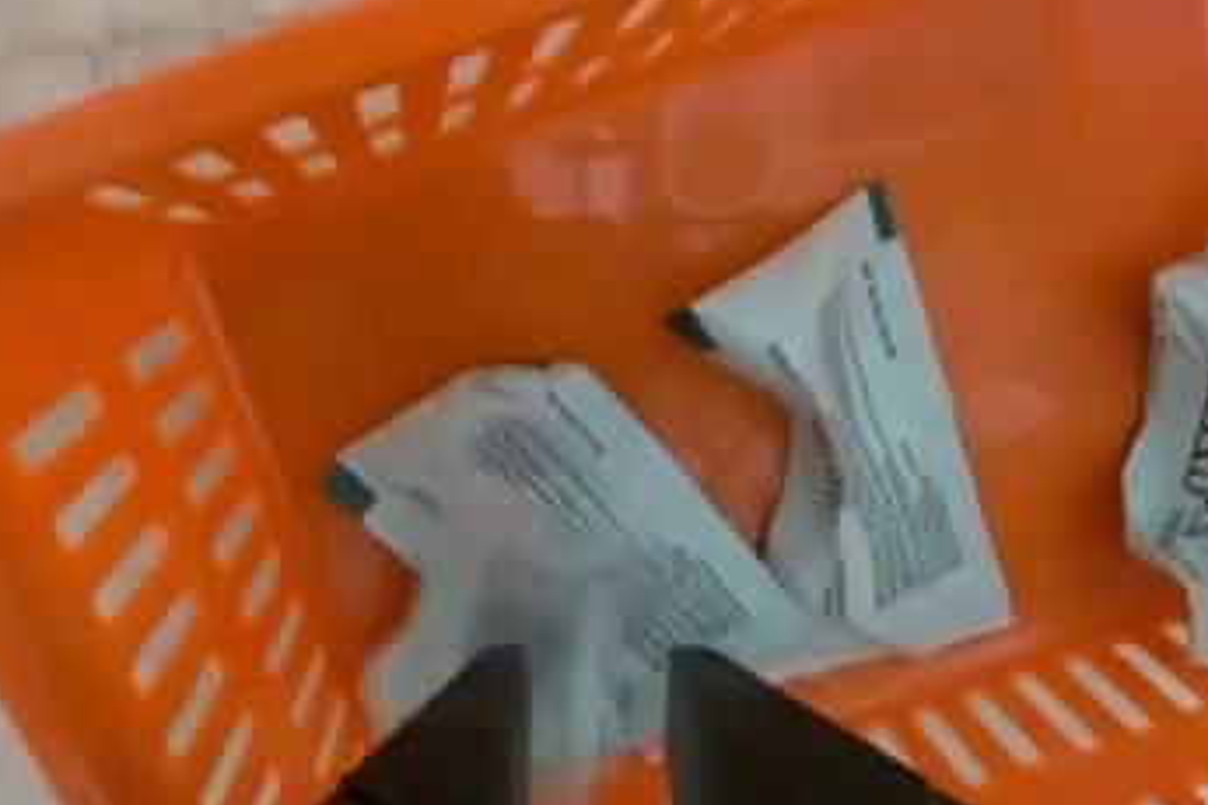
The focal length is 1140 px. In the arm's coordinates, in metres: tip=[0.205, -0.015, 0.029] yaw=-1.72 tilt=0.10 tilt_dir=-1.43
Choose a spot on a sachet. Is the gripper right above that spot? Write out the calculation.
Sachet: at (551, 533)
Going straight down, the gripper lands at: (544, 563)
Error right in the image ≈ 0.000 m
Error up in the image ≈ 0.004 m
Image right, in the arm's axes = (cos(yaw), sin(yaw)) = (cos(-1.72), sin(-1.72)) = (-0.149, -0.989)
Image up, in the arm's axes = (-sin(yaw), cos(yaw)) = (0.989, -0.149)
Move = error right * image right + error up * image up = 0.000 * (-0.149, -0.989) + 0.004 * (0.989, -0.149) = (0.004, -0.001) m
Target = tip + move = (0.205, -0.015) + (0.004, -0.001) = (0.209, -0.016) m
Length of the move = sqrt(0.004^2 + (-0.001)^2) = 0.004 m
Lined up (within 0.02 m)? 0.004 < 0.02, so yes
